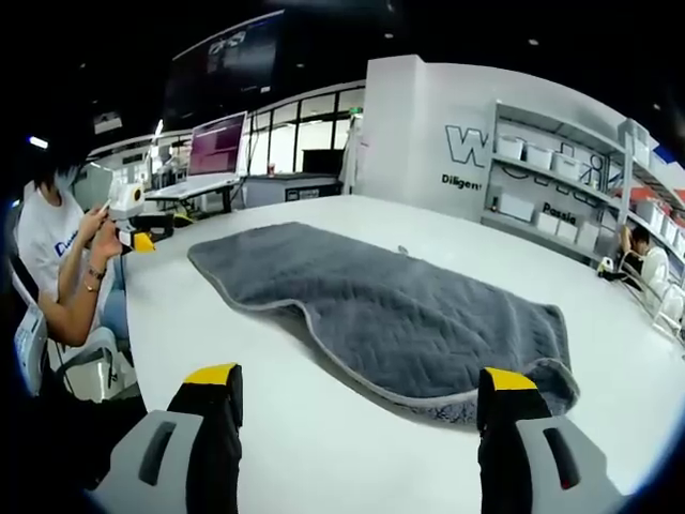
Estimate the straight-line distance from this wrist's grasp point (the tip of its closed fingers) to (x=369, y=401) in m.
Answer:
0.078

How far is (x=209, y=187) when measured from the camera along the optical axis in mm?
559

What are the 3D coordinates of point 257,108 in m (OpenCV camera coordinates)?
(-2.408, -3.943, 4.227)

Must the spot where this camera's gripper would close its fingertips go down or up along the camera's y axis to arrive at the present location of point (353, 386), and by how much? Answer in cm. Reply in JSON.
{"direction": "down", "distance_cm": 5.4}

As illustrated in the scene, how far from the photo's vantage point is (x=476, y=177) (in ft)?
7.197

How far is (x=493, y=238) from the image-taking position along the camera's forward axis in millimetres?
760

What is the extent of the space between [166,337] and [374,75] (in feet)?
10.898

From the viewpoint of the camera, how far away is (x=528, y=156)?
148.7cm

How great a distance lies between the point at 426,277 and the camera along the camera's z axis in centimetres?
38.5

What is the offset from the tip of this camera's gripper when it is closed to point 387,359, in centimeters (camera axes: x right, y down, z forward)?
(2.3, 3.8, 8.8)

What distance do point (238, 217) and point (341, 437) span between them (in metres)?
0.743

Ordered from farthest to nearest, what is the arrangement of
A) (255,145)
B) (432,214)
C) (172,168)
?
1. (255,145)
2. (172,168)
3. (432,214)

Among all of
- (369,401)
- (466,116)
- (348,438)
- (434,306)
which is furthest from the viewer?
(466,116)

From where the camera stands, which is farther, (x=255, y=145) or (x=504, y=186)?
(x=255, y=145)

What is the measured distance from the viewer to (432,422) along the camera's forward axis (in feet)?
0.502

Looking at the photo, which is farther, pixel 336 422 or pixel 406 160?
pixel 406 160

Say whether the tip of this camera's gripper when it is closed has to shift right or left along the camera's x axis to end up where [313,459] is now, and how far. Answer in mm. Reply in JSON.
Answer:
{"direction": "left", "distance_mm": 41}

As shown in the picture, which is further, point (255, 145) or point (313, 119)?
point (255, 145)

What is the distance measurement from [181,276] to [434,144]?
109.91 inches

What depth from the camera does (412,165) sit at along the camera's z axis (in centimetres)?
251.4

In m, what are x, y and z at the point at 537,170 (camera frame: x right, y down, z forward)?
(1.657, -0.872, 1.402)

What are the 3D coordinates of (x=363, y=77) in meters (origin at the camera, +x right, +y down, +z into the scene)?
(0.145, -3.060, 2.701)

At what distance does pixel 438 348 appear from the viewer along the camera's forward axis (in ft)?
0.753

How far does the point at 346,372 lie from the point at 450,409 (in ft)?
0.343

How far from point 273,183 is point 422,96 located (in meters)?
2.079

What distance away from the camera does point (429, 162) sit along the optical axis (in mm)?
2420

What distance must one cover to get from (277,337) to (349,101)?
416.0cm
